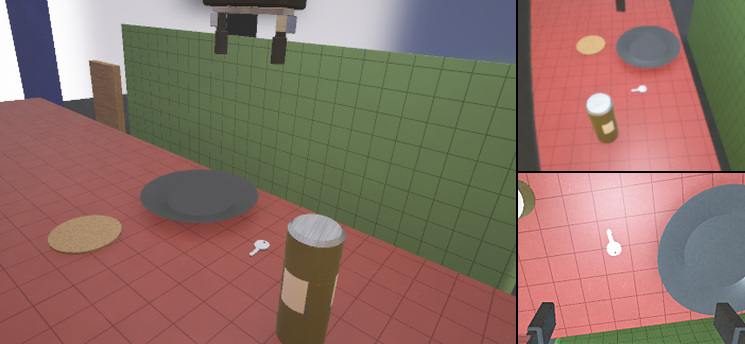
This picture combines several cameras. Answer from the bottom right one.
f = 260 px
Depth reading at the plate seen at (725,248)?
Options: 41.4 cm | 79.1 cm
=> 41.4 cm
Depth reading at the key seen at (613,244)?
Options: 20.5 cm | 40.5 cm
=> 40.5 cm
Depth reading at the spot at (695,336)?
Options: 414.8 cm | 852.2 cm | 201.9 cm | 98.3 cm
=> 98.3 cm
Depth reading at the spot at (593,324)?
Options: 94.4 cm | 44.9 cm
=> 44.9 cm
Depth reading at the spot at (592,244)?
Options: 40.7 cm | 22.2 cm
=> 40.7 cm
Depth reading at the spot at (534,231)?
Options: 39.7 cm | 21.8 cm | 12.0 cm
=> 39.7 cm
Is distance camera to the spot at (705,238) smaller than 20 cm?
Options: Yes | No
=> No
Give me the range from the camera to the spot at (703,290).
Options: 43.1 cm | 94.7 cm
=> 43.1 cm
